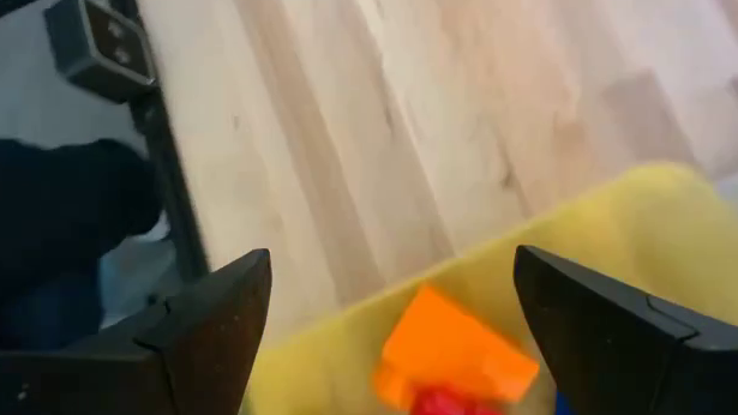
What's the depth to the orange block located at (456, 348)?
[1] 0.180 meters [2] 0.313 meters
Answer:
[1]
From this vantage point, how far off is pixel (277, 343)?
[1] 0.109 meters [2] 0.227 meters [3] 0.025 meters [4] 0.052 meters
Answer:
[2]
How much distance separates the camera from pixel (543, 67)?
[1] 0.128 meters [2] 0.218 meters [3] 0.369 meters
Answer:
[2]
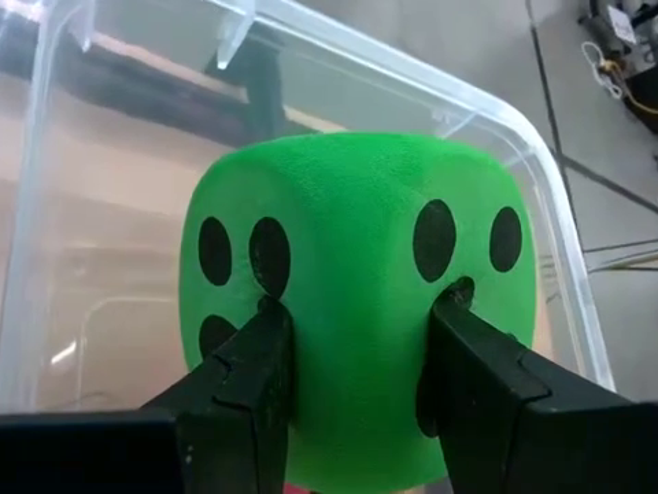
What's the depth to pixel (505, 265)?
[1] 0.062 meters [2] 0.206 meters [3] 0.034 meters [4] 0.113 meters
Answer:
[4]
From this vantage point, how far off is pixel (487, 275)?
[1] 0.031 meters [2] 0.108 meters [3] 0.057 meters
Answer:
[2]
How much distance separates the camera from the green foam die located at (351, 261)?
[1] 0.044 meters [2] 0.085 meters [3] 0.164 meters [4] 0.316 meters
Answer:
[2]
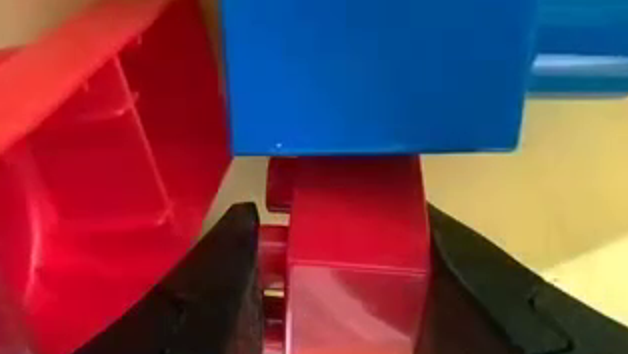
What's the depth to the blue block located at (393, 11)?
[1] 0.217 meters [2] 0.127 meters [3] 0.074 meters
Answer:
[3]
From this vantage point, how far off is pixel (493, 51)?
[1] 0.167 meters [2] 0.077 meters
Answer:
[2]
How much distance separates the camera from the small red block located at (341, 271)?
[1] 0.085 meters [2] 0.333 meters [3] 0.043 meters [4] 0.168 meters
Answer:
[1]
